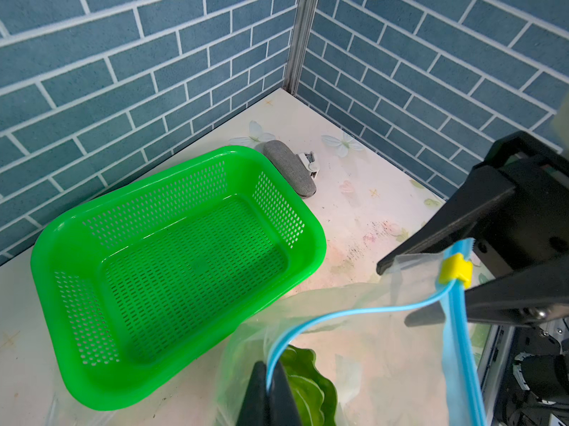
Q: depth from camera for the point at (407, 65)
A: Depth: 561 millimetres.
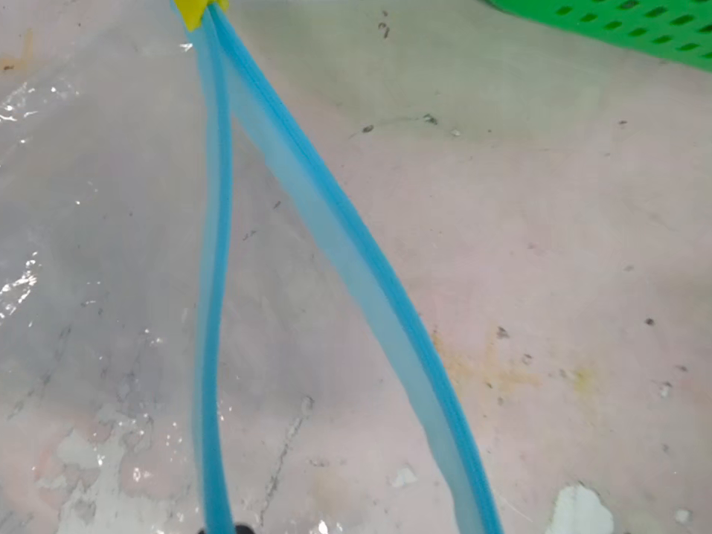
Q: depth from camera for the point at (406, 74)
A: Depth: 180 millimetres.
